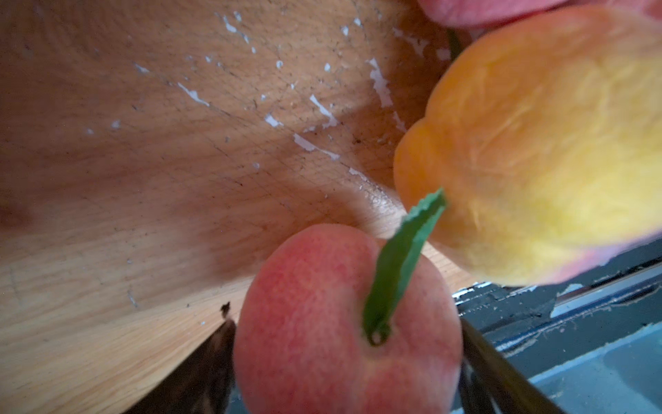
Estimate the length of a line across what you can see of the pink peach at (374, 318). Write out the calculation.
Physical span ≈ 7.2 cm
Opposite edges: (239, 318), (459, 318)
Span in pixels = 459 - 239 = 220 px
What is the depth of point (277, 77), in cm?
9.6
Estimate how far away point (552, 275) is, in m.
0.07
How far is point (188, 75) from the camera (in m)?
0.09
